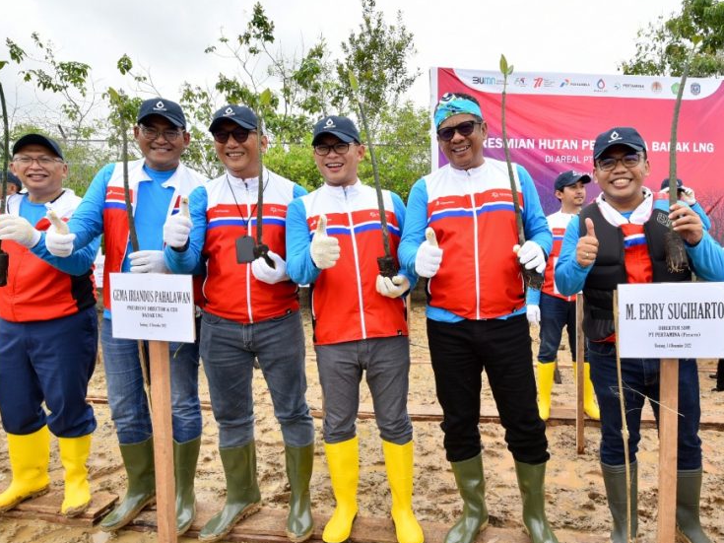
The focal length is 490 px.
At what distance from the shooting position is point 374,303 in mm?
2572

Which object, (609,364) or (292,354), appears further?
(292,354)

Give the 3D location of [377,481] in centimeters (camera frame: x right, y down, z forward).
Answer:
(13, 154, 359)

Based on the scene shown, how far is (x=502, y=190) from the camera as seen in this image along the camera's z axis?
95.9 inches

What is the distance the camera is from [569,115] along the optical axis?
18.7 feet

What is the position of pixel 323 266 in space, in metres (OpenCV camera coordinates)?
(-0.17, -0.02, 2.40)

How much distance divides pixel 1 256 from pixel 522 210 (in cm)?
280

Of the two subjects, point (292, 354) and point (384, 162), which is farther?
point (384, 162)

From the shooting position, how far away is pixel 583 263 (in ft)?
6.74

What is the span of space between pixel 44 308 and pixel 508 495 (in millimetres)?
3102

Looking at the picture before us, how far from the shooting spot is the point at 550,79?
5.58 m

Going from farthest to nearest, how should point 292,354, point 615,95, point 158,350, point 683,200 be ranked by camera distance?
point 615,95, point 292,354, point 158,350, point 683,200

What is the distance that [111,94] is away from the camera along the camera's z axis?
238 cm

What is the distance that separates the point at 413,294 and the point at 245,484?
7.17 meters

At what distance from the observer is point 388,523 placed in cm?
284

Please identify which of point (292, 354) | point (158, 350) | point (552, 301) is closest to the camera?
point (158, 350)

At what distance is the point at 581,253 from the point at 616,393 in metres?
0.78

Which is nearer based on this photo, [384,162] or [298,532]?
[298,532]

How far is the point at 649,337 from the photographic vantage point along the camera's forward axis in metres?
1.67

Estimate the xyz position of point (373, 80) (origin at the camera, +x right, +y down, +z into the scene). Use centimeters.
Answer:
(49, -683, 1749)

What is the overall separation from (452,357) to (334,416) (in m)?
0.74

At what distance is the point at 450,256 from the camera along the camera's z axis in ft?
8.01

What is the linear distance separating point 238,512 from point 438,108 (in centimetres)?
256
